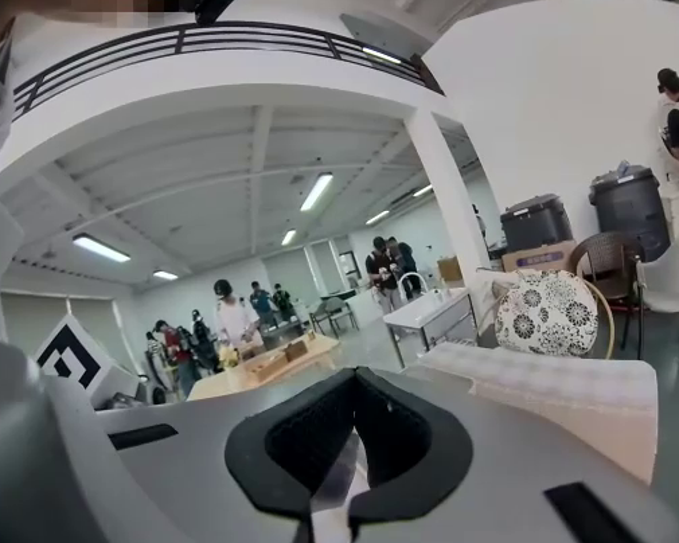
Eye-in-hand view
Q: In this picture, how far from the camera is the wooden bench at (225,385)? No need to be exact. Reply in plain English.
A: 1.5 meters, roughly.
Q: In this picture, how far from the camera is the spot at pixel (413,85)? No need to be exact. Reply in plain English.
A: 1.7 meters, roughly.
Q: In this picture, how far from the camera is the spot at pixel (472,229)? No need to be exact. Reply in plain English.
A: 1.6 meters, roughly.
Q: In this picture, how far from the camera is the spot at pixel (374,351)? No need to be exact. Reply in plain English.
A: 3.1 meters, roughly.
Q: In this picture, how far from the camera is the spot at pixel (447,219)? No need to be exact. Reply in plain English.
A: 1.8 meters, roughly.
